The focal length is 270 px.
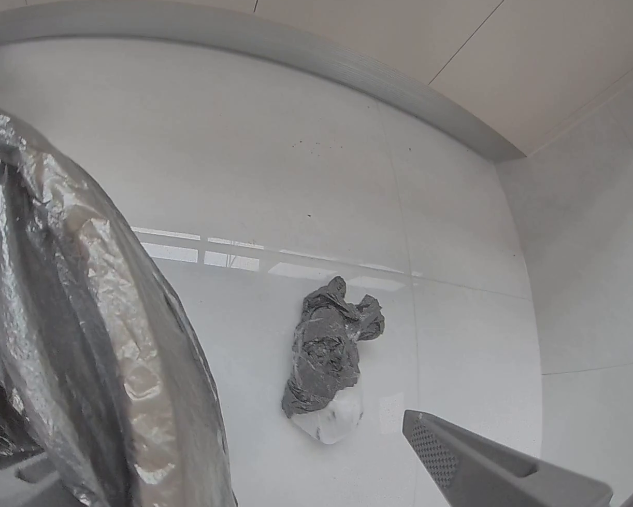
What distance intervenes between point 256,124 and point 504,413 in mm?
730

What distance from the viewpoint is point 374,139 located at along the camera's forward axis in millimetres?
551

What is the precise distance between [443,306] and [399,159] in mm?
309

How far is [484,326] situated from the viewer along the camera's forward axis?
495 mm

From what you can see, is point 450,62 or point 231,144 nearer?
point 231,144

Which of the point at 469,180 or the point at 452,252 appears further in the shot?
the point at 469,180

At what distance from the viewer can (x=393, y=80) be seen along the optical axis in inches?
22.23

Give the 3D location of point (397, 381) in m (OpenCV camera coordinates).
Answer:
(0.124, 0.182, 0.364)

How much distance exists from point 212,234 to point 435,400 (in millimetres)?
422

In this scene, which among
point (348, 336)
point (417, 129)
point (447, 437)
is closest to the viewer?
point (447, 437)

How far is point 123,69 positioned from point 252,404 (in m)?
0.599

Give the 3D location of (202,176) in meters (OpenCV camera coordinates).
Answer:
(-0.156, -0.111, 0.350)

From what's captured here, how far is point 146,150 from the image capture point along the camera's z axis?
1.075ft

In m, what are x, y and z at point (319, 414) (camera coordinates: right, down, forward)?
(0.007, 0.158, 0.238)

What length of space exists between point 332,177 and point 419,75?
32.5 cm

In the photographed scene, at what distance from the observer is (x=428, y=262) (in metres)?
0.479

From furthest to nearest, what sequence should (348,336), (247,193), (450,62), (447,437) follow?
(450,62), (247,193), (348,336), (447,437)

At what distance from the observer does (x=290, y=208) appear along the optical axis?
391 mm

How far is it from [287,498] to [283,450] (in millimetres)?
65

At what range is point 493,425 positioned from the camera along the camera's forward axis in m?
0.422

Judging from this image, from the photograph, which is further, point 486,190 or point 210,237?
point 486,190

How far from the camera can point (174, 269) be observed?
288 mm

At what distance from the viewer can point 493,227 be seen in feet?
2.124
